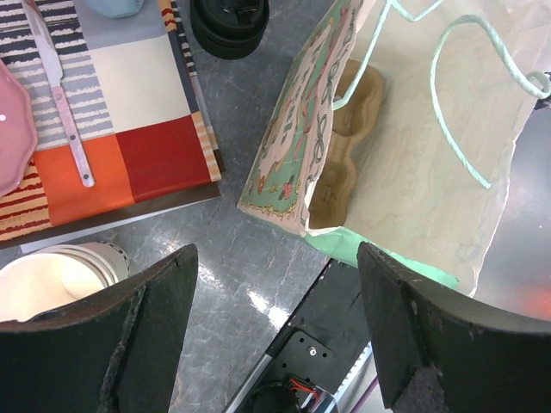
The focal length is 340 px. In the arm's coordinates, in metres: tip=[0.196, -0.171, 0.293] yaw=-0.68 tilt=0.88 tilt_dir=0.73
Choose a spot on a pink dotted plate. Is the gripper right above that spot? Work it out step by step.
Pink dotted plate: at (18, 129)
Spot straight below the gripper: (237, 218)
Offset right in the image ≈ -0.239 m
Offset up in the image ≈ 0.101 m
Image right, in the arm's axes = (cos(yaw), sin(yaw)) = (cos(-0.68), sin(-0.68)) = (0.778, -0.629)
Image up, in the arm's axes = (-sin(yaw), cos(yaw)) = (0.629, 0.778)
Move = offset right · image right + offset up · image up = -0.239 · (0.778, -0.629) + 0.101 · (0.629, 0.778) = (-0.122, 0.229) m
Target = tip + move = (0.196, -0.171) + (-0.122, 0.229) = (0.074, 0.058) m
Distance to move = √((-0.122)² + 0.229²) = 0.259 m
Lined up (within 0.02 m)? 0.259 ≥ 0.02, so no
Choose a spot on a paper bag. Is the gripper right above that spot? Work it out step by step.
Paper bag: at (417, 206)
Spot straight below the gripper: (237, 218)
Offset right in the image ≈ 0.134 m
Offset up in the image ≈ 0.017 m
Image right, in the arm's axes = (cos(yaw), sin(yaw)) = (cos(-0.68), sin(-0.68)) = (0.778, -0.629)
Image up, in the arm's axes = (-sin(yaw), cos(yaw)) = (0.629, 0.778)
Move = offset right · image right + offset up · image up = 0.134 · (0.778, -0.629) + 0.017 · (0.629, 0.778) = (0.115, -0.071) m
Target = tip + move = (0.196, -0.171) + (0.115, -0.071) = (0.311, -0.242) m
Distance to move = √(0.115² + (-0.071)²) = 0.135 m
Lined up (within 0.02 m)? 0.135 ≥ 0.02, so no
